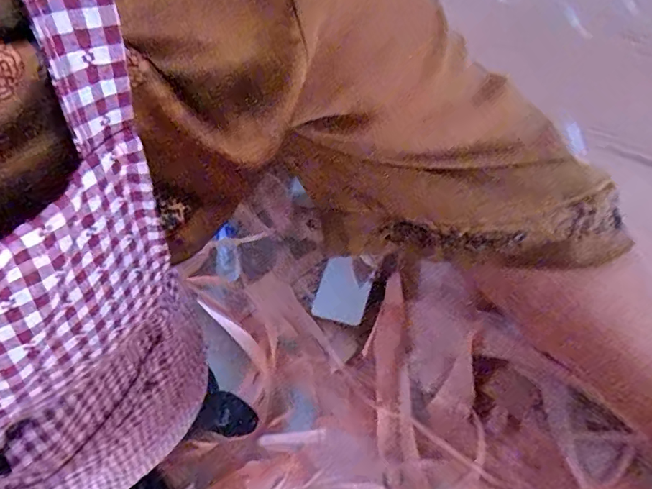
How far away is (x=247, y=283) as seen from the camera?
1318 mm

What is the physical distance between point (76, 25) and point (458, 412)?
47.02 inches

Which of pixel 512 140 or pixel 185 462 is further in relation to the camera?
pixel 185 462

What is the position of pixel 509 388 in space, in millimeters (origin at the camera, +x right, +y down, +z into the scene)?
(427, 338, 1150)

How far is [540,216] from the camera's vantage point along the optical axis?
225mm

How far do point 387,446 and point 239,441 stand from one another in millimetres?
346

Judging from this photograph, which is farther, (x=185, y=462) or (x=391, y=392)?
(x=391, y=392)

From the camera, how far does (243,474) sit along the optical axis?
107.8cm

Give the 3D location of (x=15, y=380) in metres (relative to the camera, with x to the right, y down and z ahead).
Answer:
(-0.119, 0.052, 0.176)

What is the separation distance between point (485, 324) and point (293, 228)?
587 mm

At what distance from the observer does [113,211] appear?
0.625ft

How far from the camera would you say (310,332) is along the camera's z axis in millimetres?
1265

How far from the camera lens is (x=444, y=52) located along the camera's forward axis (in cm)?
20.1

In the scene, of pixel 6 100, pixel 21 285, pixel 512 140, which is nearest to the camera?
pixel 6 100

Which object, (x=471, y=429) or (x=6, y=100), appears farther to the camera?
(x=471, y=429)

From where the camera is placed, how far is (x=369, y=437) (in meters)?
1.13

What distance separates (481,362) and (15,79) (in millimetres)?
1206

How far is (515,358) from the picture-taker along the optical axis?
1.15 meters

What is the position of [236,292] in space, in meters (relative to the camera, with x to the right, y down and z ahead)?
(-0.247, 0.131, 1.292)

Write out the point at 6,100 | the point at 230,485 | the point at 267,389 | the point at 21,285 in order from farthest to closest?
1. the point at 267,389
2. the point at 230,485
3. the point at 21,285
4. the point at 6,100

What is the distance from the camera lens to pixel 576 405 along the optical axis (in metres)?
1.06

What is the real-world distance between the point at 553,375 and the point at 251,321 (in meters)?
0.72

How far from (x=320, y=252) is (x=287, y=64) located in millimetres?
1201
